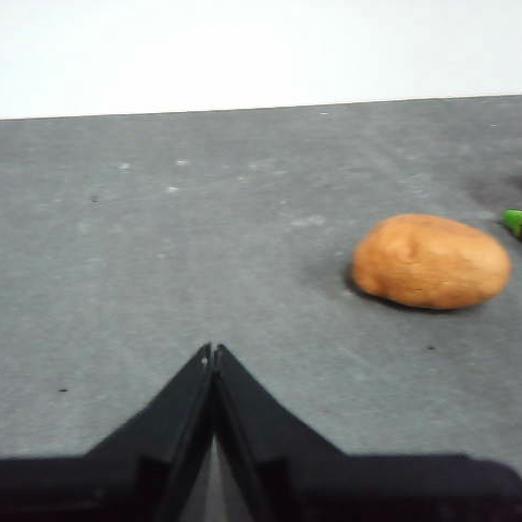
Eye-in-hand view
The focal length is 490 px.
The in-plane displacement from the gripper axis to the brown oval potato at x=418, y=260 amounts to 12.6 cm to the right and 3.4 cm down.
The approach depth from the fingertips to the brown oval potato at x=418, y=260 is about 17.1 cm.
